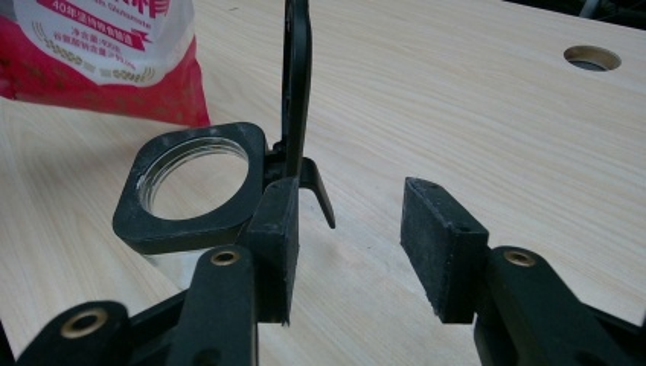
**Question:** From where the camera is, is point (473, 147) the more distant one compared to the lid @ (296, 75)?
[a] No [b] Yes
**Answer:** [b] Yes

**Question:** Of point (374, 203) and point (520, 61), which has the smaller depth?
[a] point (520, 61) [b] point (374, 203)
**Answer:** [b] point (374, 203)

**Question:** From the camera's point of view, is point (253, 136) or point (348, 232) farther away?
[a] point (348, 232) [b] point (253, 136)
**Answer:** [a] point (348, 232)

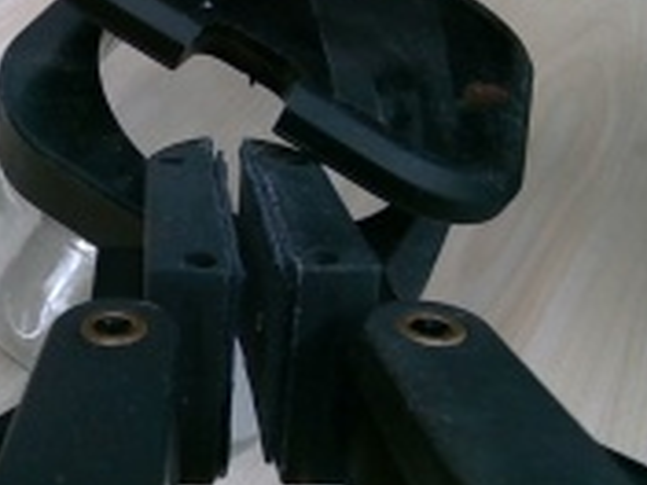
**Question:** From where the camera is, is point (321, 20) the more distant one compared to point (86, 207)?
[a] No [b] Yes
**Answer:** [b] Yes

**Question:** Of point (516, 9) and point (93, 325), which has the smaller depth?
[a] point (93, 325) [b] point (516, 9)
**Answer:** [a] point (93, 325)

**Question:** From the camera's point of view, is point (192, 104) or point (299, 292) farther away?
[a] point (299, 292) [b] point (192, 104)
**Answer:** [b] point (192, 104)

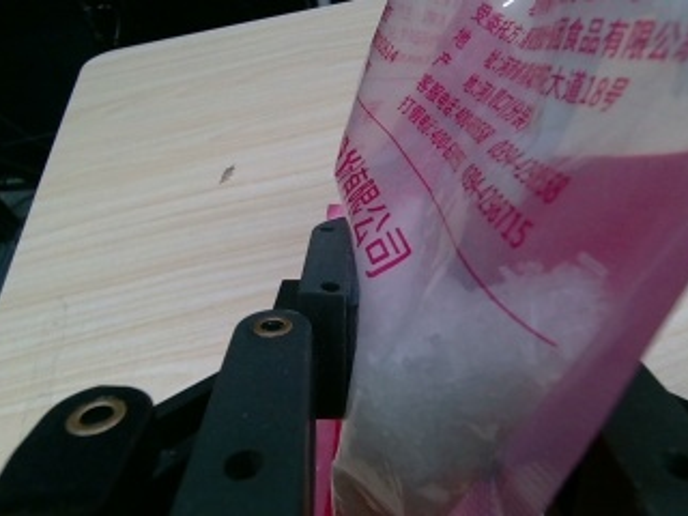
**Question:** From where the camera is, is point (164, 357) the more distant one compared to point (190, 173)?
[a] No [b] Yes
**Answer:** [a] No

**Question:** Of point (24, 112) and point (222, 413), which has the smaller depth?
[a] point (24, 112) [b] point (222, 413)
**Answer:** [b] point (222, 413)

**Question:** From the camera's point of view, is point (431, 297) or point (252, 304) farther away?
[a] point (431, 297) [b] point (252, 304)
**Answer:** [b] point (252, 304)

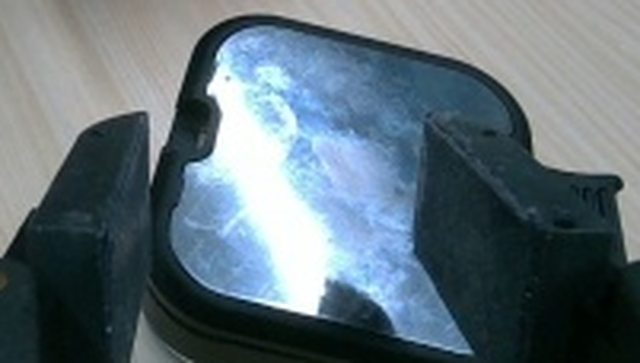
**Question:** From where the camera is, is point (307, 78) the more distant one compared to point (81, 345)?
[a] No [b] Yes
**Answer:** [b] Yes

